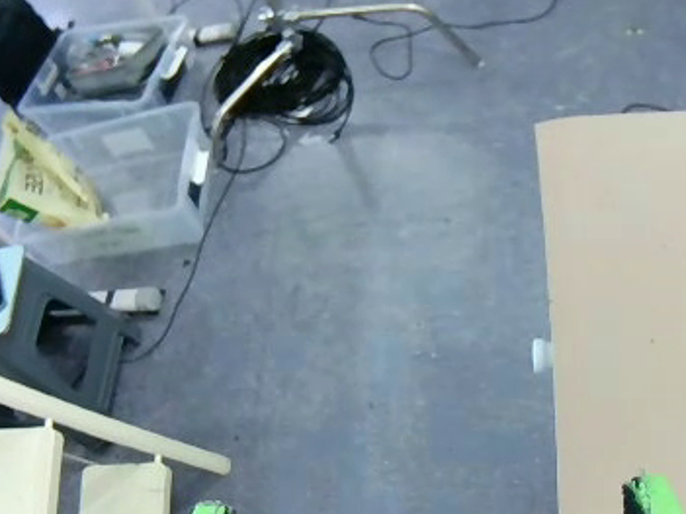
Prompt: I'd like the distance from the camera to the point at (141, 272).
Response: 186.8 centimeters

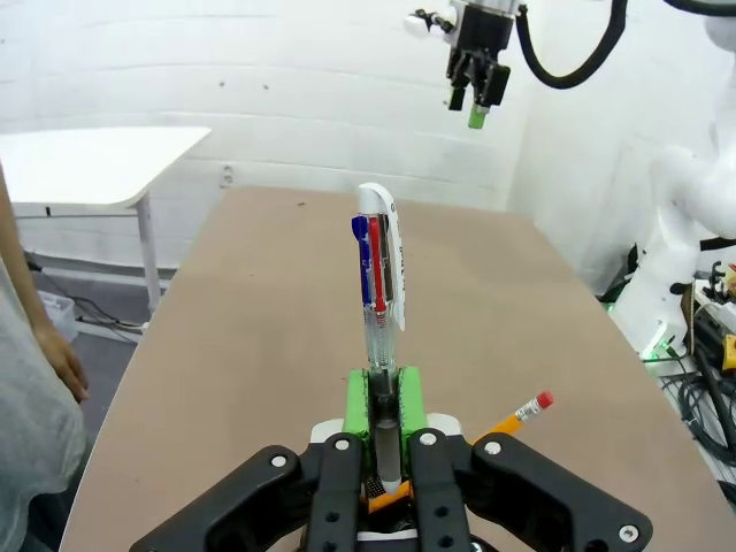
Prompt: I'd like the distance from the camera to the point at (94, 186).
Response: 66.3 centimeters

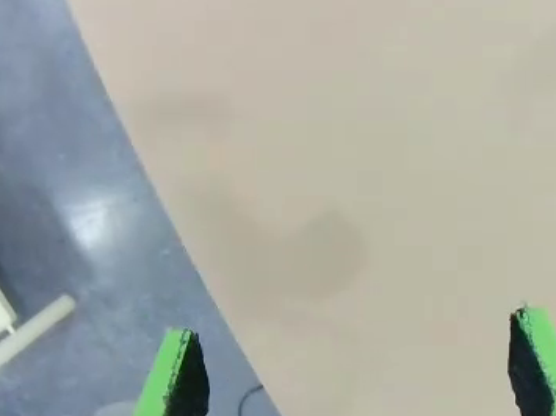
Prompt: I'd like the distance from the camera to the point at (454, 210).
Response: 31.2 centimeters

